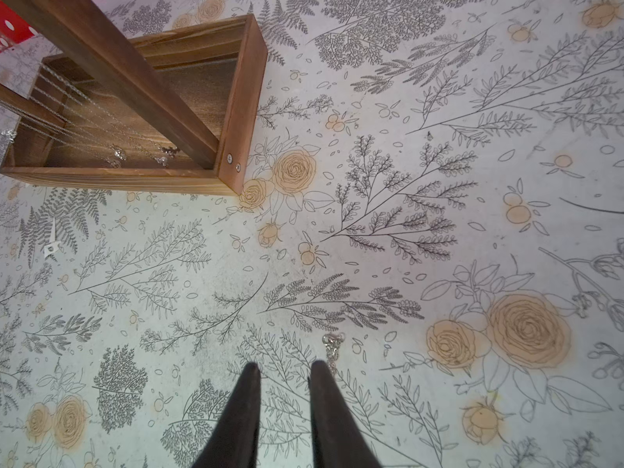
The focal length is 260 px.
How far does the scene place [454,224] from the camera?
19.7cm

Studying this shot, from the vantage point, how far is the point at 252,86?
0.23 m

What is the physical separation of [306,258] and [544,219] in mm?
161

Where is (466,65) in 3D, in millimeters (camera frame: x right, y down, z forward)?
(124, -128, 225)

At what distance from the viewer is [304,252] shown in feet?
0.67

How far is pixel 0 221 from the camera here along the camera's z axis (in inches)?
9.91

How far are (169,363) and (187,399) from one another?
0.03 m

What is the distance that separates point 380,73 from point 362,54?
0.087 feet

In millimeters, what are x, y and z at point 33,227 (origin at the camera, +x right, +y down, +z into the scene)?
(-299, -6, 245)

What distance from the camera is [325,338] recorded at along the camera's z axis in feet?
0.62

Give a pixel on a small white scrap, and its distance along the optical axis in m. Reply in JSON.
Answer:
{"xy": [53, 243], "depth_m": 0.237}

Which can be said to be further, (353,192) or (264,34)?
(264,34)

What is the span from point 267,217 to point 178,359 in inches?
5.05

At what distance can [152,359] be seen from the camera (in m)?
0.20

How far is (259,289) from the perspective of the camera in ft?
0.67

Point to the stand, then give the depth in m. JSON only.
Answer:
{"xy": [233, 121], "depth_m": 0.203}

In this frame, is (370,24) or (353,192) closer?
(353,192)

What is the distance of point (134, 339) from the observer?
0.21 metres

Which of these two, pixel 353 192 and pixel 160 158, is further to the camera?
pixel 160 158
